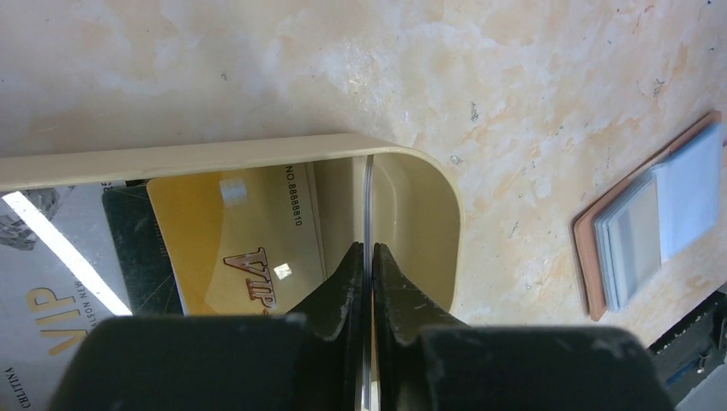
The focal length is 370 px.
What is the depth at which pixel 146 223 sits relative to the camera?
0.129m

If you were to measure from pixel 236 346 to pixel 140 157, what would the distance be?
0.108 metres

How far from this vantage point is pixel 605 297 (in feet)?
0.935

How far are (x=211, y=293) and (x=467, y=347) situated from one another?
5.43 inches

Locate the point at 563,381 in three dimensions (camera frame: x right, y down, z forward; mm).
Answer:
(16, 14, 30)

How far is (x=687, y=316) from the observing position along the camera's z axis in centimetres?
38.8

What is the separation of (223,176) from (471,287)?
0.523 feet

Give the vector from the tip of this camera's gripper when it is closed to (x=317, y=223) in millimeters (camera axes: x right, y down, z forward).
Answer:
(-23, -12, 15)

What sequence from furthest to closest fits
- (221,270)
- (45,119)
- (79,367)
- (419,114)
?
(419,114) > (221,270) > (45,119) > (79,367)

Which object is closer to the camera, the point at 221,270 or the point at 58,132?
the point at 58,132

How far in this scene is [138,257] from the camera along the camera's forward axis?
0.132 metres

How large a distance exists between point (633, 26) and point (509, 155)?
0.364 feet

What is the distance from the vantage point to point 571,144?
0.226 metres

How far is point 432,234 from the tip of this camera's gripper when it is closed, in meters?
0.031

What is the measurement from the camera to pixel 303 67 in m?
0.146

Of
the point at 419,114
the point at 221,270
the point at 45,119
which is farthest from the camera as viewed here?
the point at 419,114

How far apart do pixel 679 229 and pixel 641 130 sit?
0.336 ft

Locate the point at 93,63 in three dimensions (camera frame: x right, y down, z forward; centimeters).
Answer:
(-9.0, -4.6, 11.9)

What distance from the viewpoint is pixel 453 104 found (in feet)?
0.594

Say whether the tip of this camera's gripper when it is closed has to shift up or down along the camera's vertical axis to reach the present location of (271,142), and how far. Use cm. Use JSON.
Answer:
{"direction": "up", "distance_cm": 4.3}

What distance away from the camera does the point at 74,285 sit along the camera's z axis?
0.411 ft

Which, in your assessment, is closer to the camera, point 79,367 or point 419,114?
point 79,367

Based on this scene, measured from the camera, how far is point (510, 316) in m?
0.254

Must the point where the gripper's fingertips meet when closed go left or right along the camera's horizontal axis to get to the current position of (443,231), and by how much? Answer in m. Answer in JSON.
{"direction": "right", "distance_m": 0.031}

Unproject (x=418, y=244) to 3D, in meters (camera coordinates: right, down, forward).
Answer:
(0.023, 0.018, 0.172)

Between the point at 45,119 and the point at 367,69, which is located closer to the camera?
the point at 45,119

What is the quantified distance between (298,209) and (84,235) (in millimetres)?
75
